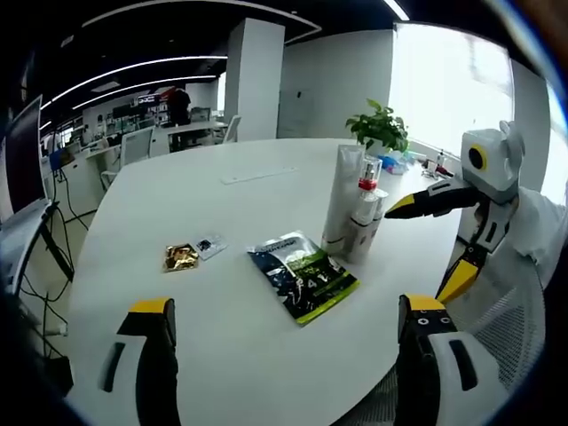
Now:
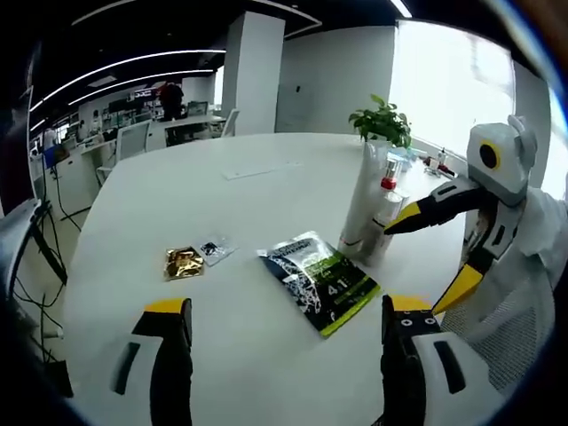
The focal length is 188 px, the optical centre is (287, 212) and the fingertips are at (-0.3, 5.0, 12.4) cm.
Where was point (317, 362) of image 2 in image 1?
[292, 348]
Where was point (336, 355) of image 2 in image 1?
[314, 344]
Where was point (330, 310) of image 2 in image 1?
[308, 301]
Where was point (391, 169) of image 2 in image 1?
[370, 171]
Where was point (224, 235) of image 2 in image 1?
[218, 233]
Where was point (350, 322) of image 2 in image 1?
[326, 313]
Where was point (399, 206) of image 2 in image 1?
[376, 205]
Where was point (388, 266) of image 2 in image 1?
[371, 263]
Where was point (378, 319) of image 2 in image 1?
[358, 312]
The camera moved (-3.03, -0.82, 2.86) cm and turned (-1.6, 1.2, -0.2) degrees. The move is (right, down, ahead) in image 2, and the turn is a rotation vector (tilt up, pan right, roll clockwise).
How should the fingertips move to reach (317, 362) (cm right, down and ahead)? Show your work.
Match in image 1: (292, 348)
Lens distortion: too large to triangulate
Depth by eye ≈ 15.3 cm
Right of the camera ≈ 3.2 cm
Down from the camera ≈ 16.2 cm
Offset = (right, down, depth) - fingertips = (3.2, 16.2, 15.3) - (-0.3, 5.0, 12.4) = (3.5, 11.2, 2.9) cm
Between the fingers? no
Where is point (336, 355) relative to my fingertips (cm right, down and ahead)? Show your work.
Match in image 1: (314, 344)
Lens distortion: too large to triangulate
Depth by eye ≈ 16.0 cm
Right of the camera ≈ 5.5 cm
Down from the camera ≈ 16.0 cm
Offset = (right, down, depth) - fingertips = (5.5, 16.0, 16.0) - (-0.3, 5.0, 12.4) = (5.8, 11.0, 3.6) cm
Between the fingers? no
